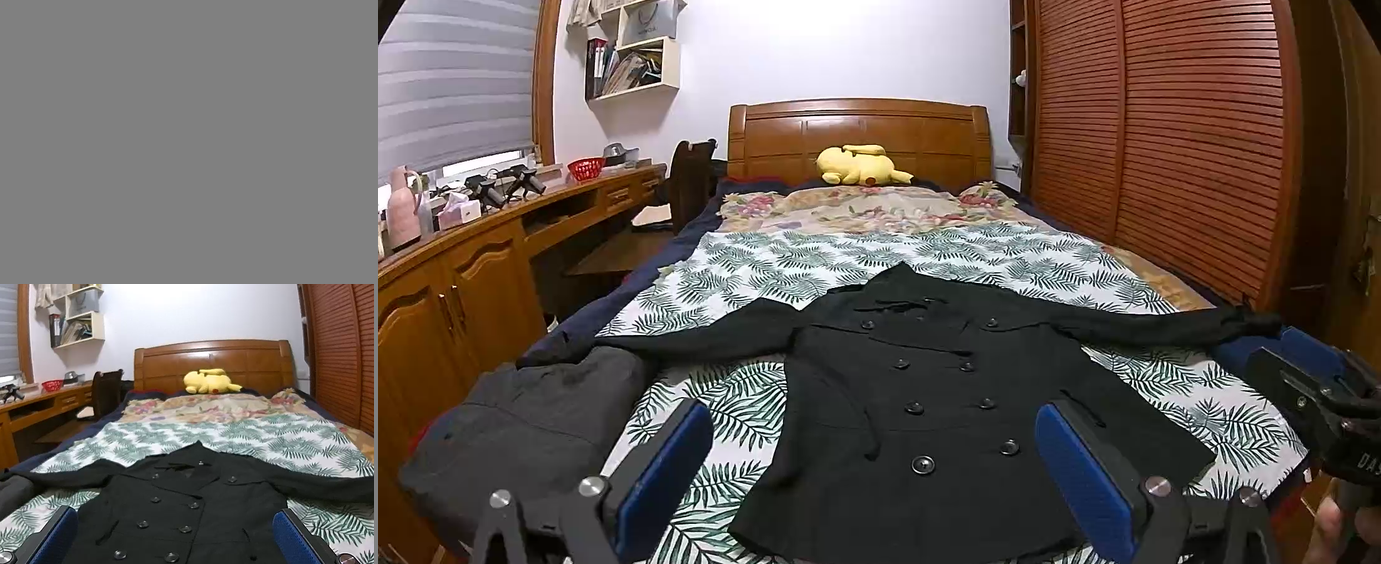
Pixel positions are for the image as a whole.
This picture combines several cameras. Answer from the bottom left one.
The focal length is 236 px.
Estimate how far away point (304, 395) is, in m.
1.56
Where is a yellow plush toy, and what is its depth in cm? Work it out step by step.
Location: (211, 382)
Edges: (182, 381), (231, 381)
Apparent size = 231 - 182 = 49 px
Actual size ≈ 40.0 cm
Depth = focal length · actual size / apparent size = 236 · 40.0 / 49 = 192.7 cm
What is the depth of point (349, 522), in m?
0.37
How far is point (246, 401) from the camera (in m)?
1.62
